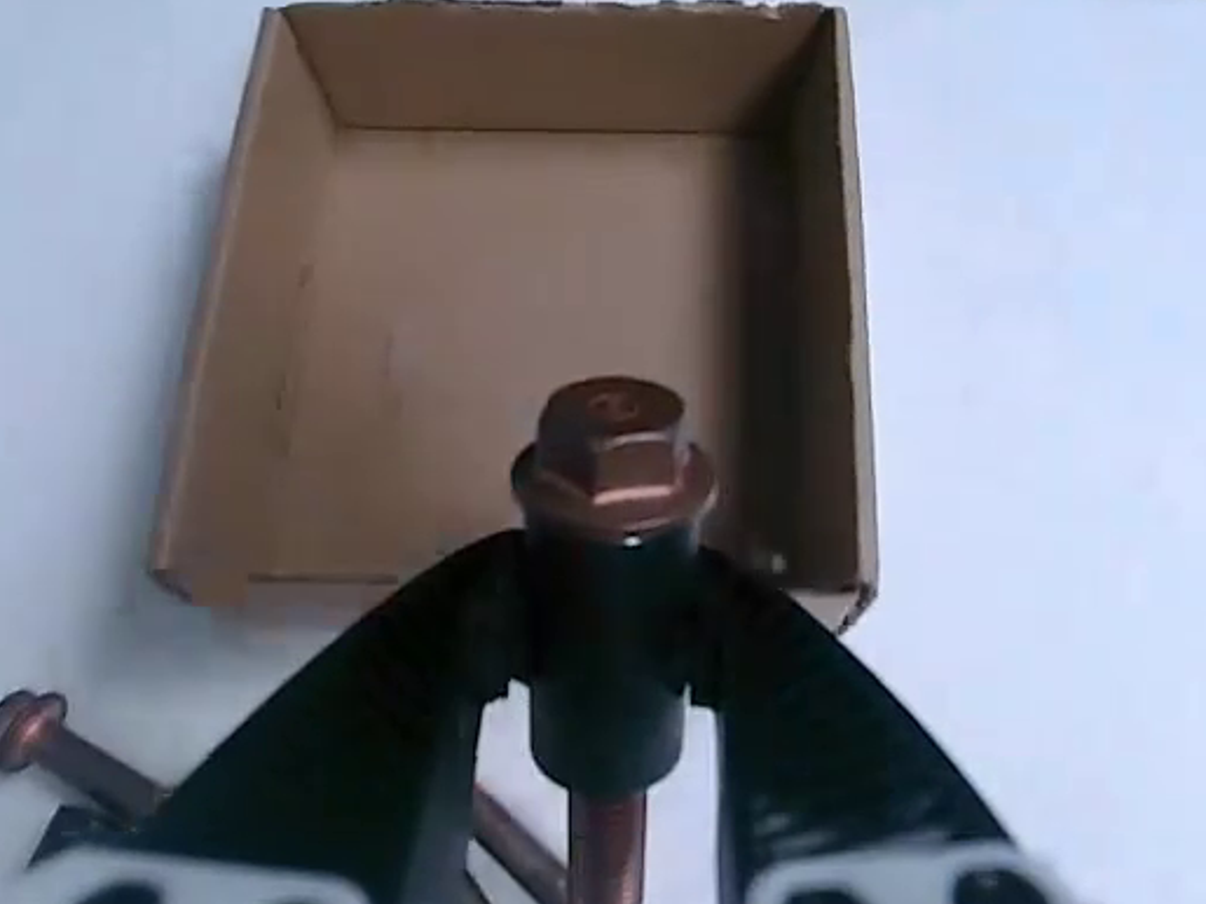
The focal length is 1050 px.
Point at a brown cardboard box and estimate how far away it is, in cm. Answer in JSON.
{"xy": [490, 207], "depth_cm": 31.0}
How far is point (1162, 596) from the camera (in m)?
0.262
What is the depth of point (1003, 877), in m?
0.081
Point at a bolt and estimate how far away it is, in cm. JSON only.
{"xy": [26, 734], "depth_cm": 24.1}
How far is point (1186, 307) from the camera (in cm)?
29.3
